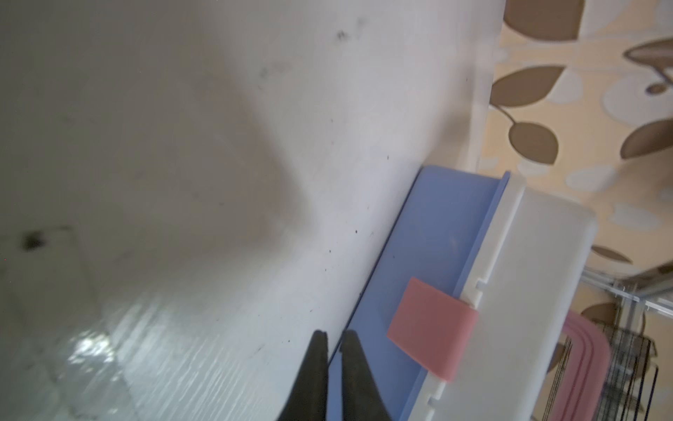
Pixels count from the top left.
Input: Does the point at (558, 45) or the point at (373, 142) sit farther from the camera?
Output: The point at (558, 45)
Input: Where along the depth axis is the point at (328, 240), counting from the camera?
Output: About 143 mm
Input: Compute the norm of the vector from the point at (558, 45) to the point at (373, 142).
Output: About 360 mm
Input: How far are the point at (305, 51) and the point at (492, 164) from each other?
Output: About 585 mm
